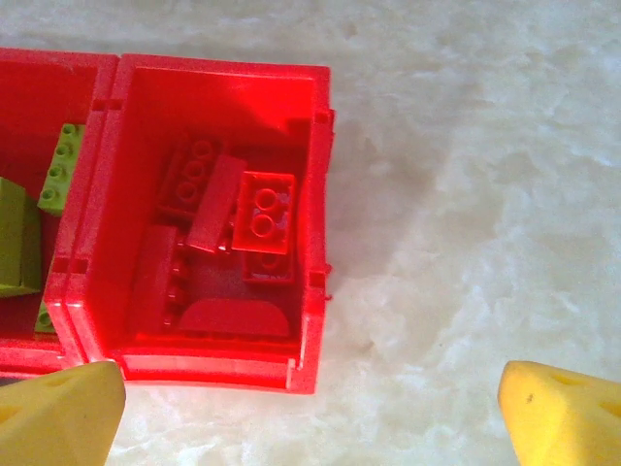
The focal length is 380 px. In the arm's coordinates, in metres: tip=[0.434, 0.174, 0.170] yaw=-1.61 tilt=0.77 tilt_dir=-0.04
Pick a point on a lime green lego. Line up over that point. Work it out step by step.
Lime green lego: pixel (52, 199)
Spot straight below the gripper: (310, 371)
Offset right in the image ≈ -0.165 m
Offset up in the image ≈ 0.104 m
Image right, in the arm's axes = (cos(yaw), sin(yaw)) = (cos(-1.61), sin(-1.61)) = (-0.039, -0.999)
Image up, in the arm's axes = (-sin(yaw), cos(yaw)) = (0.999, -0.039)
Move = offset right * image right + offset up * image up = -0.165 * (-0.039, -0.999) + 0.104 * (0.999, -0.039) = (0.110, 0.161) m
Target = tip + move = (0.434, 0.174) + (0.110, 0.161) = (0.544, 0.335) m
Distance to move = sqrt(0.110^2 + 0.161^2) = 0.195 m
Already lined up (within 0.02 m)? 0.195 >= 0.02, so no
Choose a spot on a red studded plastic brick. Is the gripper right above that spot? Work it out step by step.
Red studded plastic brick: pixel (264, 220)
Spot straight below the gripper: (310, 371)
Offset right in the image ≈ -0.026 m
Offset up in the image ≈ 0.083 m
Image right, in the arm's axes = (cos(yaw), sin(yaw)) = (cos(-1.61), sin(-1.61)) = (-0.039, -0.999)
Image up, in the arm's axes = (-sin(yaw), cos(yaw)) = (0.999, -0.039)
Move = offset right * image right + offset up * image up = -0.026 * (-0.039, -0.999) + 0.083 * (0.999, -0.039) = (0.084, 0.023) m
Target = tip + move = (0.434, 0.174) + (0.084, 0.023) = (0.518, 0.197) m
Distance to move = sqrt(0.084^2 + 0.023^2) = 0.087 m
Lined up (within 0.02 m)? 0.087 >= 0.02, so no
